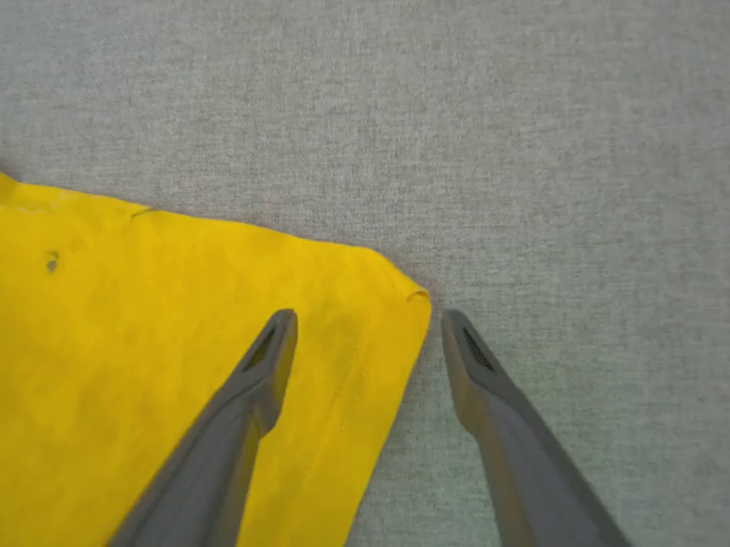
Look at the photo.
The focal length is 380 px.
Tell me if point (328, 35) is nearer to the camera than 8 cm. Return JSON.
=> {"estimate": false}
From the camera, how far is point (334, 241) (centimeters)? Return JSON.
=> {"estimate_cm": 12.0}
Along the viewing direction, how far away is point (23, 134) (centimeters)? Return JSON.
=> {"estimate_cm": 14.3}
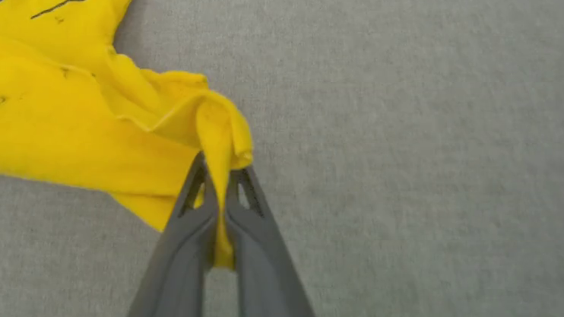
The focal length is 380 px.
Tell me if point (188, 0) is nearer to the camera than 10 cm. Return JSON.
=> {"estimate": false}
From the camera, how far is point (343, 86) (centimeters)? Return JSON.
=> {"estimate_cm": 19.3}
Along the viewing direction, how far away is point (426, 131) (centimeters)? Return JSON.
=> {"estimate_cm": 18.1}
